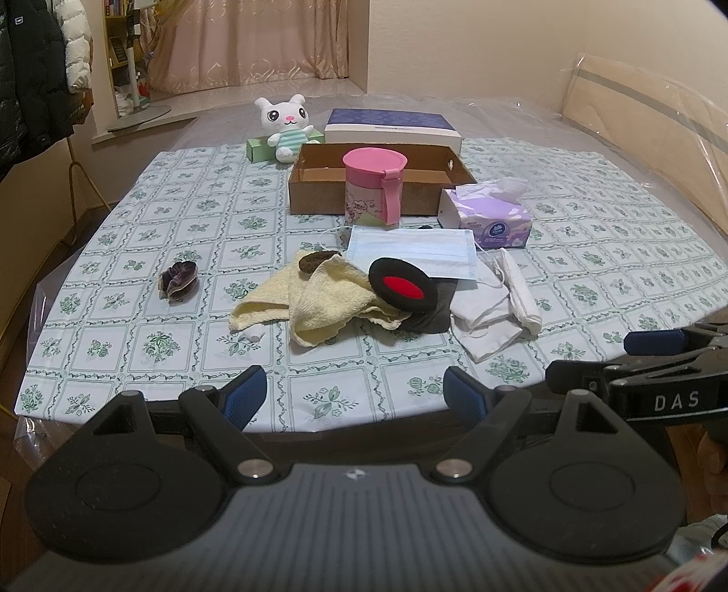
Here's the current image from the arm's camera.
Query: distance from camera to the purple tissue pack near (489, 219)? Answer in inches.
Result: about 19.2 in
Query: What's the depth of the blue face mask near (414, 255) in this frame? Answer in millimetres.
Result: about 441 mm
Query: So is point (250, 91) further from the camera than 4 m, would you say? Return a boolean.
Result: false
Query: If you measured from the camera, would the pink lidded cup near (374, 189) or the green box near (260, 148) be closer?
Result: the pink lidded cup
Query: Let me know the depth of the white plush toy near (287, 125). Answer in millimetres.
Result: about 722 mm
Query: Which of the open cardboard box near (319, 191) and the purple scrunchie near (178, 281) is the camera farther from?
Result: the open cardboard box
